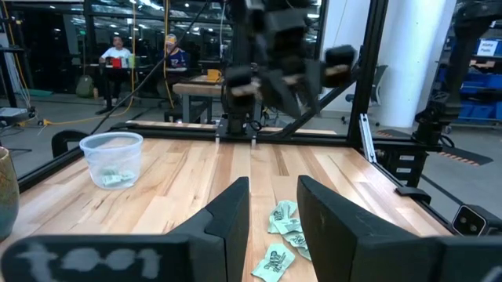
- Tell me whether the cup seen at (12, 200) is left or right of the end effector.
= left
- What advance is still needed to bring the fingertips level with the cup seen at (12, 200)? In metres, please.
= 0.185
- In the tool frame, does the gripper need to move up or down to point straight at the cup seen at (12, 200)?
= down
